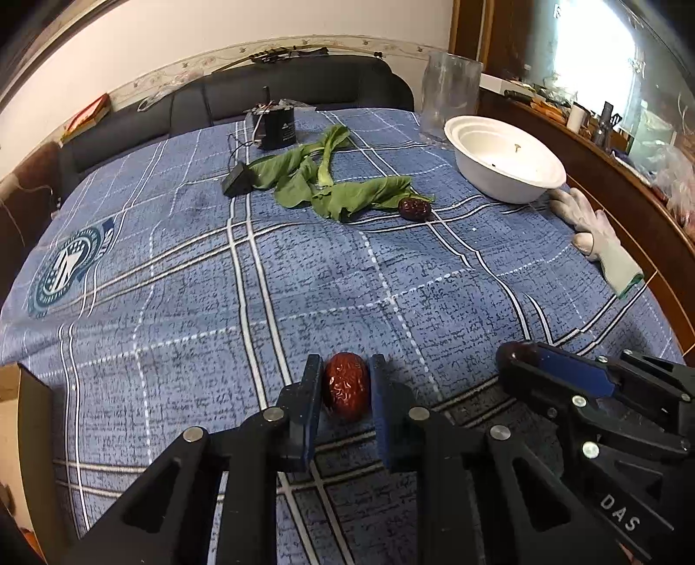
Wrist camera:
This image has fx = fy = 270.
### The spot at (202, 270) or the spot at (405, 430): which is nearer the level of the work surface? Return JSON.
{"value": "spot at (202, 270)"}

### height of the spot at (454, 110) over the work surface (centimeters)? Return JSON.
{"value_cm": 6.0}

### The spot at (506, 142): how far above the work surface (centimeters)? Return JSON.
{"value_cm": 4.6}

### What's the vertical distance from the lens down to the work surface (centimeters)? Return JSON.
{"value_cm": 12.6}

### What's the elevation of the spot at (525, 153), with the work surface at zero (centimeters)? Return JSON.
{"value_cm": 4.5}

